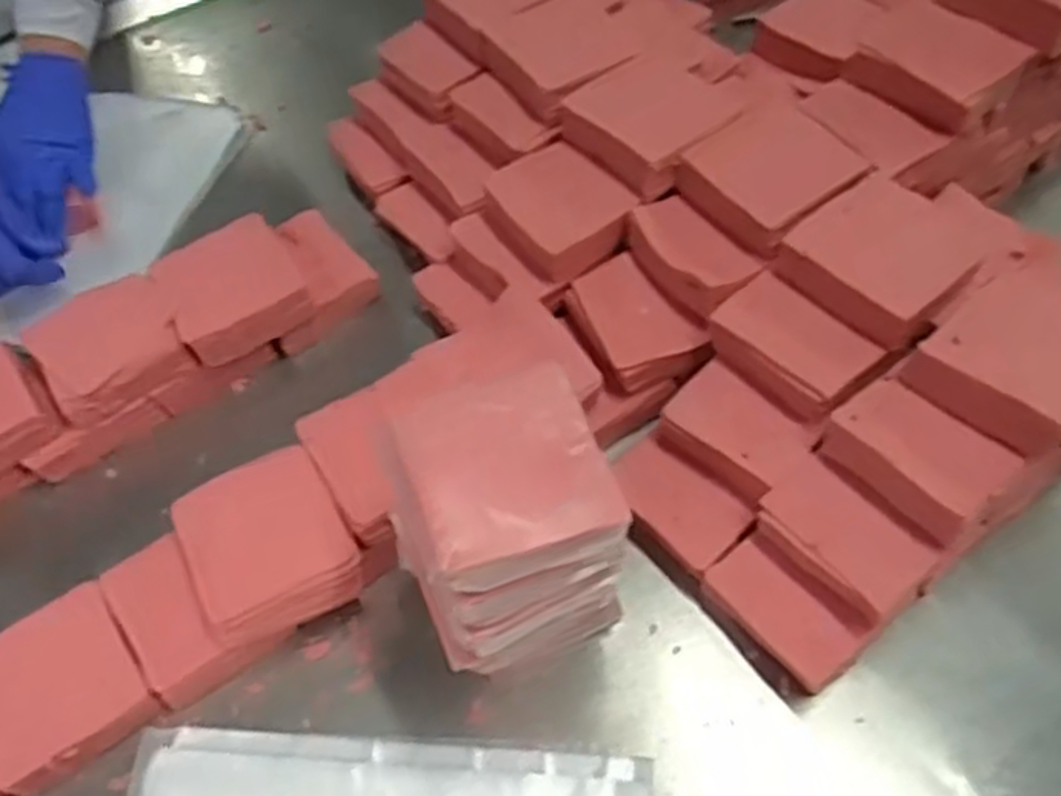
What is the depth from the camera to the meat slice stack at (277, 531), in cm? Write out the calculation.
Edges: (232, 469), (299, 624)
Physical size parallel to the image plane ≈ 9.9 cm
Apparent size = √((299 − 232)² + (624 − 469)²) = 169 px
Focal length ≈ 960 px
Depth = focal length × physical size / apparent size = 960 × 9.9 / 169 = 56.2 cm
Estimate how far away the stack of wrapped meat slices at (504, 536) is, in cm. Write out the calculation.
Edges: (451, 389), (562, 650)
Physical size parallel to the image plane ≈ 13.7 cm
Apparent size = √((562 − 451)² + (650 − 389)²) = 284 px
Depth = focal length × physical size / apparent size = 960 × 13.7 / 284 = 46.3 cm
